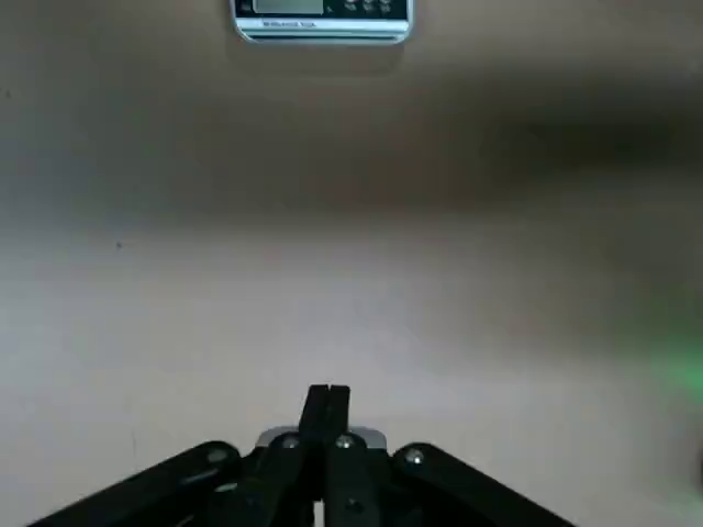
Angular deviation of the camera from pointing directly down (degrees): 13 degrees
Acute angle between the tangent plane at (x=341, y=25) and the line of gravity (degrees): 85 degrees
